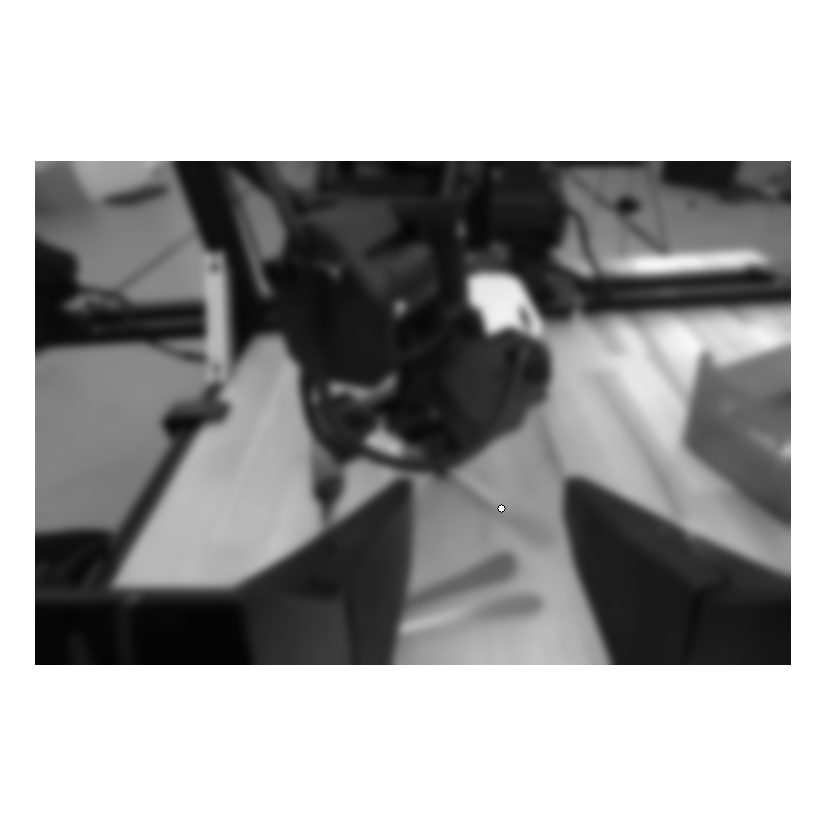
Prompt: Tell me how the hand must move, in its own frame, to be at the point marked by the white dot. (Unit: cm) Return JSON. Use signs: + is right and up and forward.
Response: {"right_cm": 2.7, "up_cm": -13.3, "forward_cm": 20.5}

